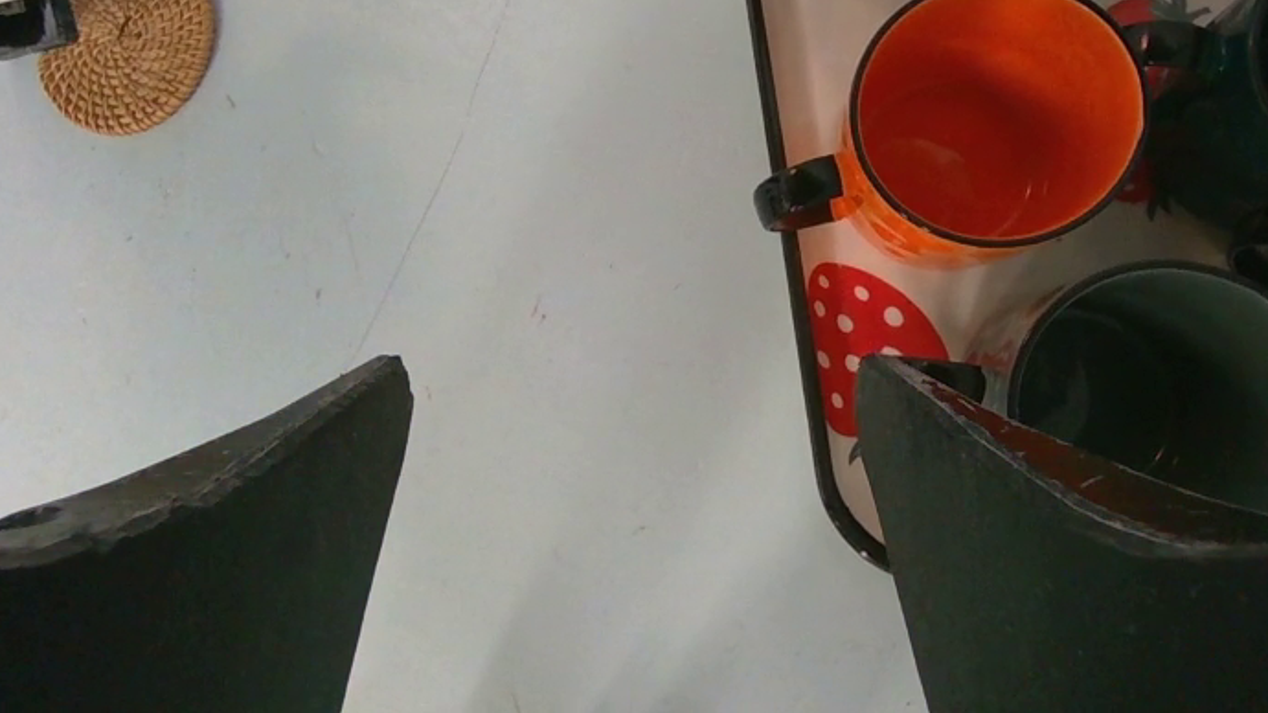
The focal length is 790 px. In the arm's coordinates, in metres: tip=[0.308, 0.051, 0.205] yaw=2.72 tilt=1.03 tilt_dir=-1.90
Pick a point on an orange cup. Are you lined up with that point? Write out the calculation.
Orange cup: pixel (995, 111)
Where the gripper would land if lowered vertically: (699, 383)
Offset right in the picture ≈ 0.121 m
Offset up in the picture ≈ 0.108 m
Picture right, in the arm's axes = (cos(yaw), sin(yaw)) = (cos(2.72), sin(2.72)) = (-0.912, 0.409)
Picture up, in the arm's axes = (-sin(yaw), cos(yaw)) = (-0.409, -0.912)
Move = offset right × picture right + offset up × picture up = 0.121 × (-0.912, 0.409) + 0.108 × (-0.409, -0.912) = (-0.155, -0.049) m
Target = tip + move = (0.308, 0.051) + (-0.155, -0.049) = (0.153, 0.002) m
Distance to move = √((-0.155)² + (-0.049)²) = 0.163 m
Lined up (within 0.02 m)? 0.163 ≥ 0.02, so no
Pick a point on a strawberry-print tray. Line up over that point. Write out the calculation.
Strawberry-print tray: pixel (794, 256)
Where the gripper would land if lowered vertically: (699, 383)
Offset right in the picture ≈ 0.041 m
Offset up in the picture ≈ 0.051 m
Picture right, in the arm's axes = (cos(yaw), sin(yaw)) = (cos(2.72), sin(2.72)) = (-0.912, 0.409)
Picture up, in the arm's axes = (-sin(yaw), cos(yaw)) = (-0.409, -0.912)
Move = offset right × picture right + offset up × picture up = 0.041 × (-0.912, 0.409) + 0.051 × (-0.409, -0.912) = (-0.058, -0.030) m
Target = tip + move = (0.308, 0.051) + (-0.058, -0.030) = (0.250, 0.021) m
Distance to move = √((-0.058)² + (-0.030)²) = 0.065 m
Already lined up (within 0.02 m)? 0.065 ≥ 0.02, so no
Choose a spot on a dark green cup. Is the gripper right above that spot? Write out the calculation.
Dark green cup: pixel (1178, 388)
Where the gripper would land if lowered vertically: (699, 383)
Offset right in the picture ≈ 0.180 m
Offset up in the picture ≈ -0.003 m
Picture right, in the arm's axes = (cos(yaw), sin(yaw)) = (cos(2.72), sin(2.72)) = (-0.912, 0.409)
Picture up, in the arm's axes = (-sin(yaw), cos(yaw)) = (-0.409, -0.912)
Move = offset right × picture right + offset up × picture up = 0.180 × (-0.912, 0.409) + (-0.003) × (-0.409, -0.912) = (-0.163, 0.076) m
Target = tip + move = (0.308, 0.051) + (-0.163, 0.076) = (0.145, 0.127) m
Distance to move = √((-0.163)² + 0.076²) = 0.180 m
Lined up (within 0.02 m)? 0.180 ≥ 0.02, so no
